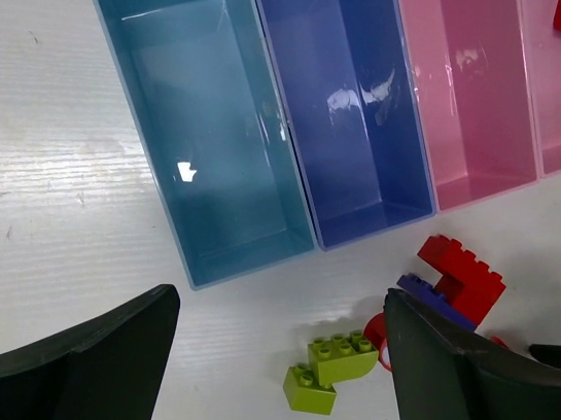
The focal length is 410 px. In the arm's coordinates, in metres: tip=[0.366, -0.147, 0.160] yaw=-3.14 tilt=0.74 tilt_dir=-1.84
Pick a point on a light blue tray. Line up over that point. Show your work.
Light blue tray: pixel (210, 155)
Where the gripper would land: (236, 240)
Error right in the image: about -0.017 m
Error up in the image: about 0.057 m
Image right, in the arm's axes = (cos(yaw), sin(yaw)) = (cos(-3.14), sin(-3.14)) = (-1.000, -0.002)
Image up, in the arm's axes = (-sin(yaw), cos(yaw)) = (0.002, -1.000)
Move = error right * image right + error up * image up = -0.017 * (-1.000, -0.002) + 0.057 * (0.002, -1.000) = (0.017, -0.057) m
Goal = tip + move = (0.366, -0.147) + (0.017, -0.057) = (0.383, -0.204) m
Length of the move = sqrt(0.017^2 + (-0.057)^2) = 0.059 m
Lined up already (within 0.02 m)? 0.059 >= 0.02, so no
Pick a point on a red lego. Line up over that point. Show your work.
Red lego: pixel (462, 275)
Where the gripper would land: (236, 240)
Error right in the image: about 0.166 m
Error up in the image: about -0.027 m
Image right, in the arm's axes = (cos(yaw), sin(yaw)) = (cos(-3.14), sin(-3.14)) = (-1.000, -0.002)
Image up, in the arm's axes = (-sin(yaw), cos(yaw)) = (0.002, -1.000)
Move = error right * image right + error up * image up = 0.166 * (-1.000, -0.002) + (-0.027) * (0.002, -1.000) = (-0.166, 0.027) m
Goal = tip + move = (0.366, -0.147) + (-0.166, 0.027) = (0.200, -0.120) m
Length of the move = sqrt((-0.166)^2 + 0.027^2) = 0.168 m
Lined up already (within 0.02 m)? 0.168 >= 0.02, so no
